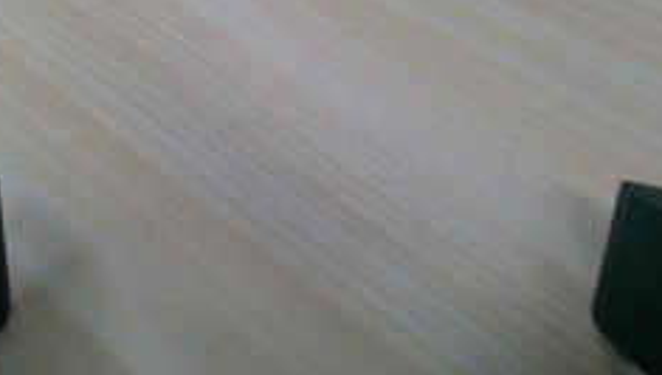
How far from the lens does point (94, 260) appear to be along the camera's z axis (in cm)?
9.7

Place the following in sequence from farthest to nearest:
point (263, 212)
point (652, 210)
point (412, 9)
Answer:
point (412, 9)
point (263, 212)
point (652, 210)

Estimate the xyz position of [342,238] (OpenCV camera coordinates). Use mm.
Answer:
(1, 8, 104)

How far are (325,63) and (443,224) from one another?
0.037 metres

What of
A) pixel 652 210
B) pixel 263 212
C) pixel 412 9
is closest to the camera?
pixel 652 210

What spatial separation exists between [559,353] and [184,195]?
0.064 metres

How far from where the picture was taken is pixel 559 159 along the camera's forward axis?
11.6 centimetres

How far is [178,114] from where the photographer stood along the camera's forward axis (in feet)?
0.358

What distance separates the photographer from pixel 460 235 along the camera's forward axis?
108mm

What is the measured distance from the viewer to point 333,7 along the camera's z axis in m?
0.124

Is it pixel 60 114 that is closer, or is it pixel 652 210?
pixel 652 210

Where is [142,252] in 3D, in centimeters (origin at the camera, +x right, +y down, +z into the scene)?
(-3.1, 1.1, 9.9)

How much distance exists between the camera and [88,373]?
0.090 meters

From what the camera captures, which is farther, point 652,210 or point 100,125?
point 100,125

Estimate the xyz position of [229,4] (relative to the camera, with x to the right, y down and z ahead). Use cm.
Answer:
(-2.1, -3.7, 12.1)

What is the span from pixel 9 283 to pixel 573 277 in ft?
0.301

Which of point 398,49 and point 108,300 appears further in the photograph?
point 398,49

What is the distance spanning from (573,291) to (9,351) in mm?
90

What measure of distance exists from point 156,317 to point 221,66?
0.048 m

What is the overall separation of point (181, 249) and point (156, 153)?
18 mm

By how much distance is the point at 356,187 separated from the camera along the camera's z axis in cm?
10.9

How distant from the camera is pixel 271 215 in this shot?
104mm

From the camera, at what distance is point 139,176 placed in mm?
103
